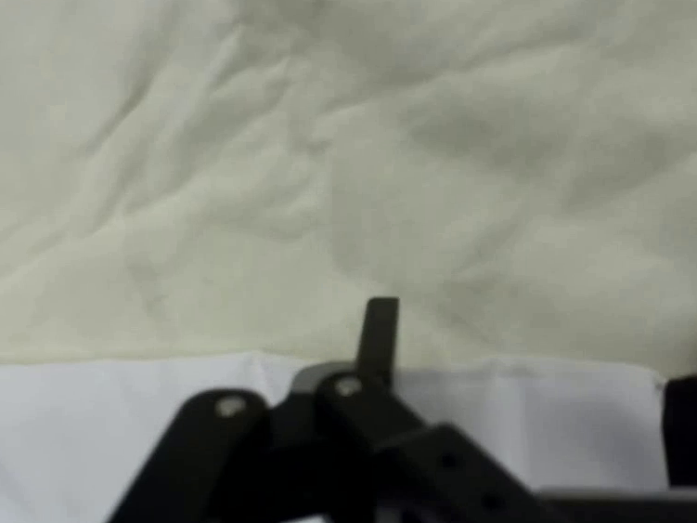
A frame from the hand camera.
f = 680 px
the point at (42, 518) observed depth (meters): 0.250
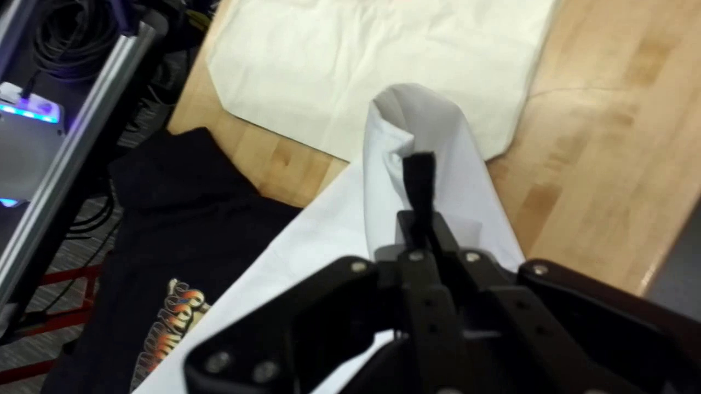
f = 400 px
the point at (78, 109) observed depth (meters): 0.598
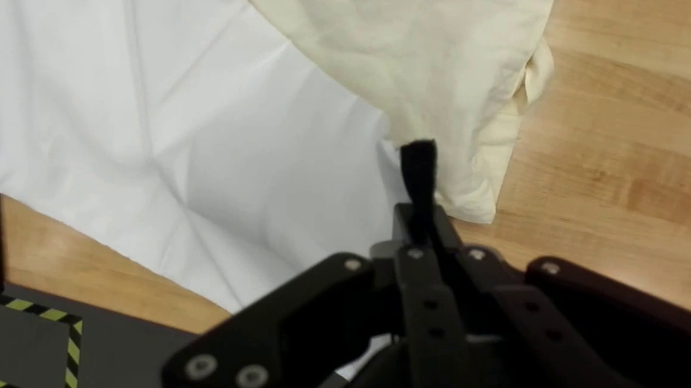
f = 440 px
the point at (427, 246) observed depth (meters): 0.134
